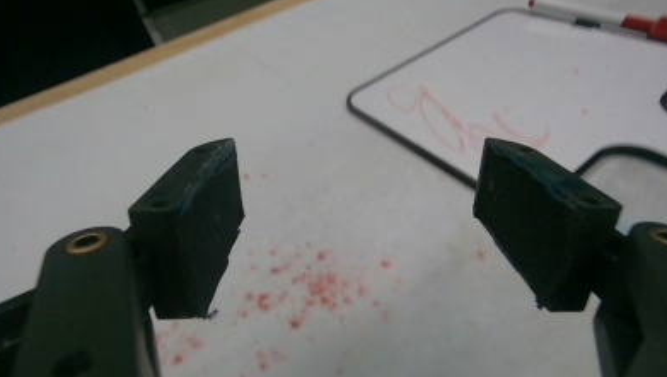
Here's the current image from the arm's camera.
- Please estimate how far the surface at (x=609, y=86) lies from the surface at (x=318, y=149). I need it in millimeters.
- They're about 200 millimeters apart.
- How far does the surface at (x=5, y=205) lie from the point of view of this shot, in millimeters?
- Estimated at 254 millimeters.
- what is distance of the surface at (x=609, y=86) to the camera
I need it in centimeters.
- The depth is 24.3 centimeters.
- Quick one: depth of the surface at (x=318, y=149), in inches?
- The camera is 9.7 inches from the surface at (x=318, y=149).
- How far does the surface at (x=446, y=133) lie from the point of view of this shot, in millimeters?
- Looks like 234 millimeters.
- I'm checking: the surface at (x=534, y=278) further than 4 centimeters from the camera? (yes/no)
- yes
